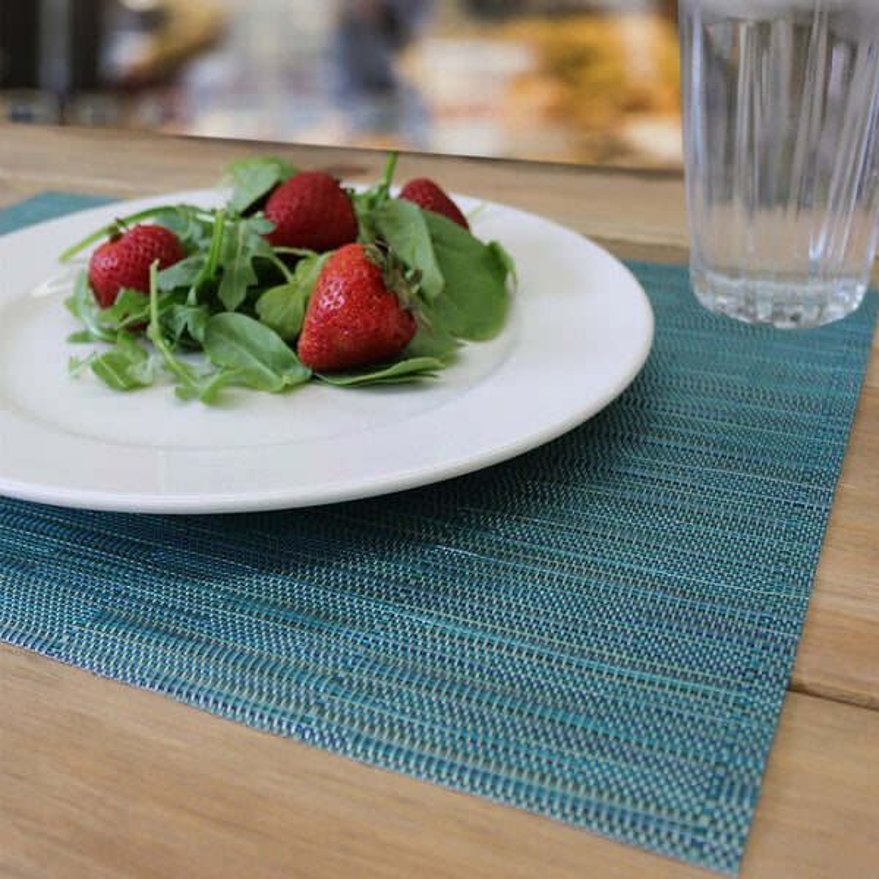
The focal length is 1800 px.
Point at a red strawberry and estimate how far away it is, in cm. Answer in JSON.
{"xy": [356, 312], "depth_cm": 54.9}
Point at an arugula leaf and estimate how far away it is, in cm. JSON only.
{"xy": [384, 372], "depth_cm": 54.6}
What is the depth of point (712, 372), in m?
0.599
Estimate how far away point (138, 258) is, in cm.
61.3
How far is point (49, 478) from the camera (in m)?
0.487
